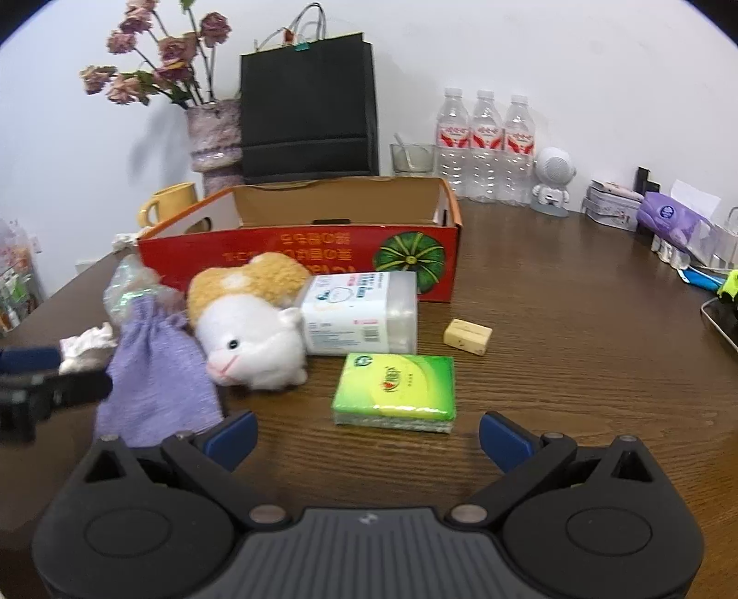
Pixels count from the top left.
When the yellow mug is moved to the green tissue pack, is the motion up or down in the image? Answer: down
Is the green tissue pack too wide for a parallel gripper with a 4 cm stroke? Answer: Yes.
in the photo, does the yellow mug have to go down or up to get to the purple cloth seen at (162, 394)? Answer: down
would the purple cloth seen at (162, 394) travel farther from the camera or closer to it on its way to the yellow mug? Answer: farther
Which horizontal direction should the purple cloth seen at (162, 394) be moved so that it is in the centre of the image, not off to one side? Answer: right
